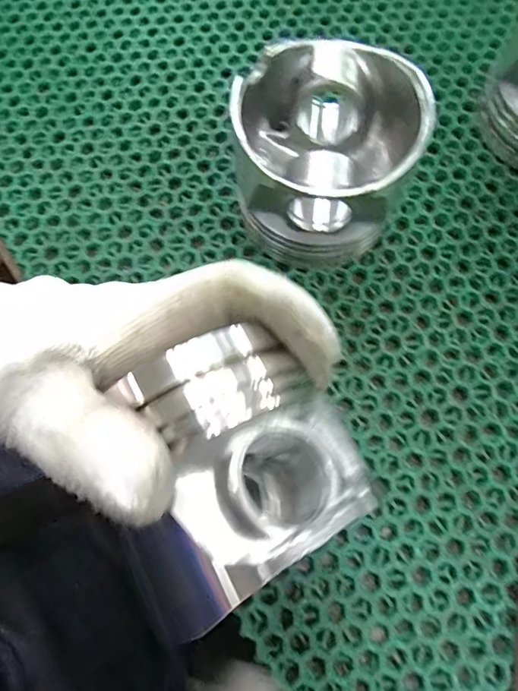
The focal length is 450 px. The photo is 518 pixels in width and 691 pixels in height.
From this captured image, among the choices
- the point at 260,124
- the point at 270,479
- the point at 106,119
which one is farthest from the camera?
the point at 106,119

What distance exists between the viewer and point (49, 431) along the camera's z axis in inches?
4.82

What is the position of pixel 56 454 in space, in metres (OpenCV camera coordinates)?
(-0.055, 0.030, 0.123)

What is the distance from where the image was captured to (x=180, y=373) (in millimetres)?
136

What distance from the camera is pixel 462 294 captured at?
25.3cm

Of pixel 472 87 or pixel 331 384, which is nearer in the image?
pixel 331 384

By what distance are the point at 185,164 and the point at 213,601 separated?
0.243 meters

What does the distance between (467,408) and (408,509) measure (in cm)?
6.0

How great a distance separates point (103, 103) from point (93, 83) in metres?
0.018

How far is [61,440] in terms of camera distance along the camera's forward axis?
0.122 m

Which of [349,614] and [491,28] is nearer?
[349,614]

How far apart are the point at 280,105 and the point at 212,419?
17.7 cm

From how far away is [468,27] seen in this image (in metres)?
0.313

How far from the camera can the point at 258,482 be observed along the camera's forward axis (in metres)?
0.132

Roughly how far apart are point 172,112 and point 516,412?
0.271 meters

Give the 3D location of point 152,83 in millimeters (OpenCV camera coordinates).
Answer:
(-70, -173, 298)

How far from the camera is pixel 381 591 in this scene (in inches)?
8.22

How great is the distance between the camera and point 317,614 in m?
0.206

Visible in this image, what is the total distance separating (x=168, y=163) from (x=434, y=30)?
0.690ft

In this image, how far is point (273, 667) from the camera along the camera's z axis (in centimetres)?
20.1

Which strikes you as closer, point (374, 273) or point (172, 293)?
point (172, 293)

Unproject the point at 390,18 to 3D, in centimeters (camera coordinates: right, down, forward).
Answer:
(9.2, -23.0, 31.7)

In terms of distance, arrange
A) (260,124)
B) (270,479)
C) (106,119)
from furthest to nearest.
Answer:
(106,119)
(260,124)
(270,479)
